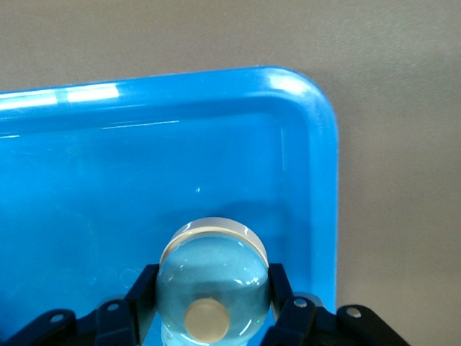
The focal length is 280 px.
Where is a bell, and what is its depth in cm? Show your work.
Position in the image: (212, 288)
Edges: (156, 281), (269, 281)
Size in the image = 269 - 156 = 113 px
Real size ≈ 5.2 cm
Distance = focal length · real size / size in the image = 280 · 5.2 / 113 = 12.9 cm
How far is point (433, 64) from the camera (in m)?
0.158
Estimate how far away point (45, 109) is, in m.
0.137
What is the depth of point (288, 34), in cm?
15.6
